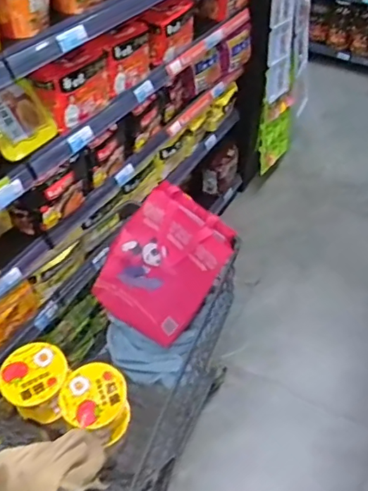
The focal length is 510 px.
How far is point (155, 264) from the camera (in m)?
1.245
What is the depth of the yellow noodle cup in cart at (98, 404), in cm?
110.1
